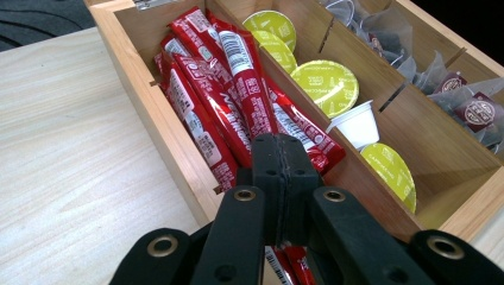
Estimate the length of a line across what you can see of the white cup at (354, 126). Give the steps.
Physical span ≈ 2.5 cm
Opposite edges: (347, 112), (364, 146)
Span in pixels = √((364 − 347)² + (146 − 112)²) = 38 px
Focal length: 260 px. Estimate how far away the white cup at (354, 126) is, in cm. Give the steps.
Depth = focal length × physical span ÷ span in pixels = 260 × 2.5 ÷ 38 = 17.1 cm
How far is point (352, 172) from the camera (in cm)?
13.9
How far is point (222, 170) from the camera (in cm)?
12.6
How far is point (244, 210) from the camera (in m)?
0.07
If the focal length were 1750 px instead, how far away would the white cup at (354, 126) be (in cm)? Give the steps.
Depth = focal length × physical span ÷ span in pixels = 1750 × 2.5 ÷ 38 = 115.1 cm
